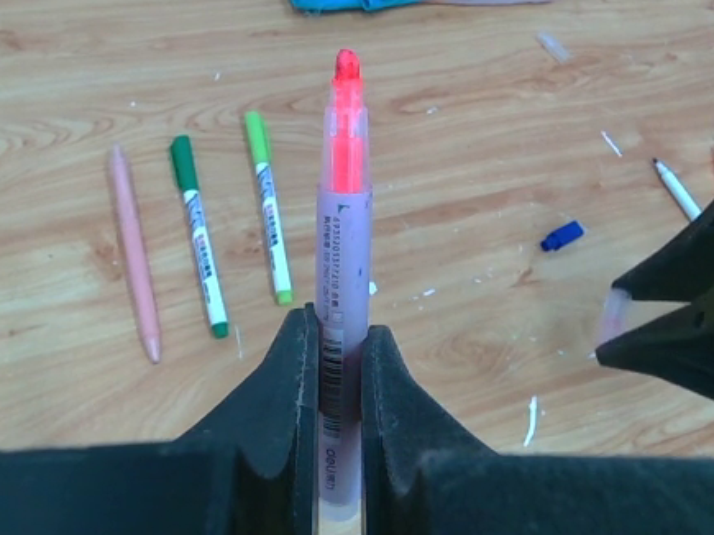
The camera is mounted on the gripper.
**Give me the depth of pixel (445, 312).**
0.436 meters.

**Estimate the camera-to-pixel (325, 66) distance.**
0.491 meters.

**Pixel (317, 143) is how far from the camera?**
0.463 meters.

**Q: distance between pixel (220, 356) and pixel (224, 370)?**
0.008 meters.

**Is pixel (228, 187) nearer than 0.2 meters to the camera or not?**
No.

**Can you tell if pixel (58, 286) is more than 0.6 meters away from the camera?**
No.

